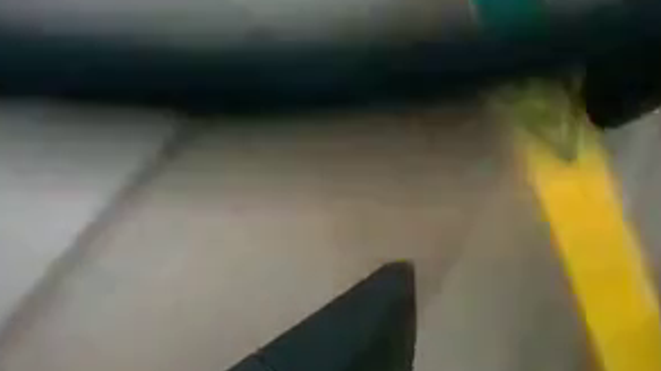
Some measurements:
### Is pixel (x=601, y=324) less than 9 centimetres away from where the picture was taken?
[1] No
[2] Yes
[1]

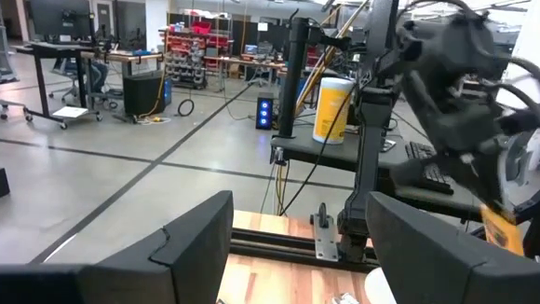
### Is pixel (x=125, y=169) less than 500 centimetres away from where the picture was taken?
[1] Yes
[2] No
[1]

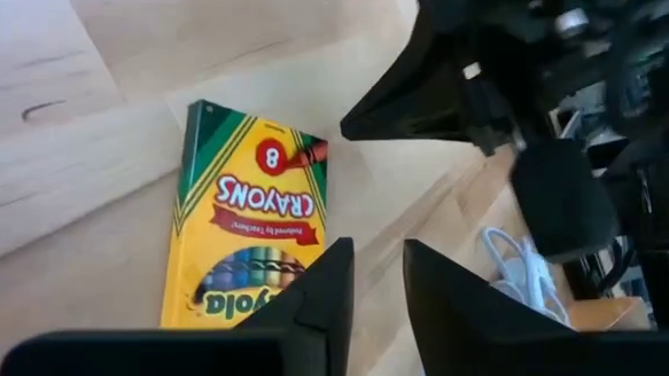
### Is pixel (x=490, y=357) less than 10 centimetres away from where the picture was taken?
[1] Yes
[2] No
[1]

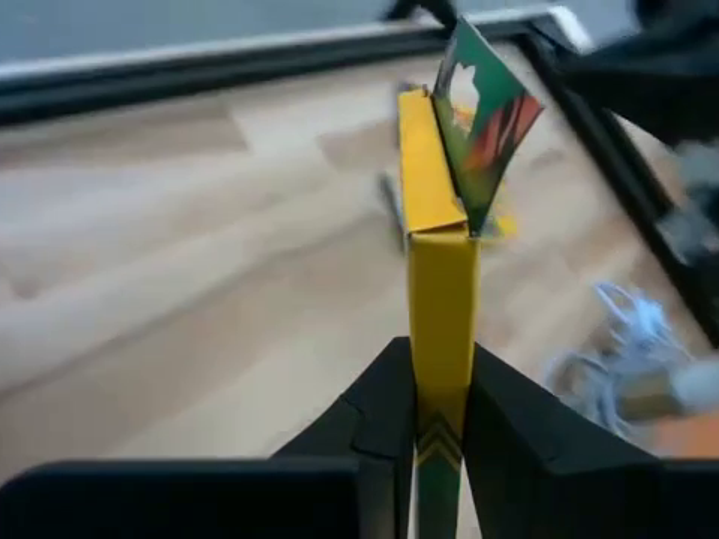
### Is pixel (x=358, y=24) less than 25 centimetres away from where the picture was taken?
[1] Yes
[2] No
[2]

